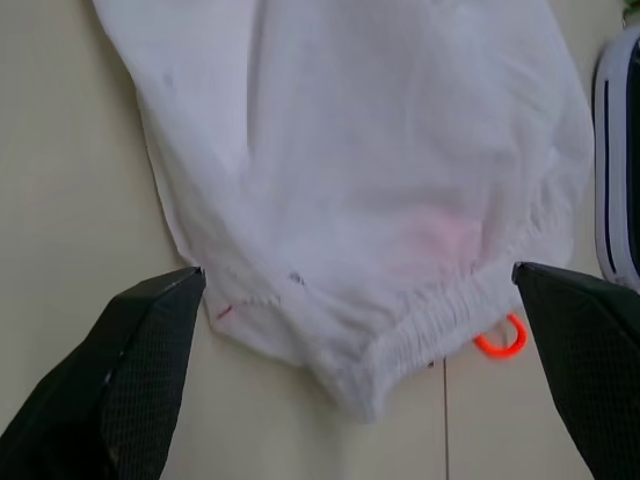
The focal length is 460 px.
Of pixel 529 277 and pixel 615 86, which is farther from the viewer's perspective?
pixel 615 86

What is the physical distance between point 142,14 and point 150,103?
0.030 meters

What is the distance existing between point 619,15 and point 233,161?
54.3 cm

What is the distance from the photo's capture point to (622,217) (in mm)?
372

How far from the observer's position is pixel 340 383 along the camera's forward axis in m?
0.169

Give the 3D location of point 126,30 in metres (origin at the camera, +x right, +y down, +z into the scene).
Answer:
(-0.062, -0.067, 0.144)

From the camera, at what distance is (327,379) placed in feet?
0.550

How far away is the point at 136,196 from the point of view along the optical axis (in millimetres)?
141

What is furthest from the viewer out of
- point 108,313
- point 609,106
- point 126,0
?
point 609,106

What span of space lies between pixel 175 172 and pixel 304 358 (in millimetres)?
77

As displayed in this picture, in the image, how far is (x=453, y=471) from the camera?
0.229m

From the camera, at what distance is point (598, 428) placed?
72mm

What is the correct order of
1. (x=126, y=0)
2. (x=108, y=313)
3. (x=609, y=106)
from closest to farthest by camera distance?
(x=108, y=313), (x=126, y=0), (x=609, y=106)

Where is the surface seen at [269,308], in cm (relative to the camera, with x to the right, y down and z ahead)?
(-1.7, 2.3, 15.2)

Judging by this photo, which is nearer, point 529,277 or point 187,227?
point 529,277

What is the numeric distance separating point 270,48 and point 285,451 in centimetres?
14.8

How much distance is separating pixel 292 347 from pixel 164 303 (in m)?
0.088

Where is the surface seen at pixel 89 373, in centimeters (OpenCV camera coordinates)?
(-3.1, 1.8, 6.0)

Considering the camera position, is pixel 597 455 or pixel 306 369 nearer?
pixel 597 455

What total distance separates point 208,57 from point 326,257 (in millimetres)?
82

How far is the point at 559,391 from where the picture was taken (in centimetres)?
8.3

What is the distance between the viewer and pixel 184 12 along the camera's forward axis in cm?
15.5

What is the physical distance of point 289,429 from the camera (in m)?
0.165
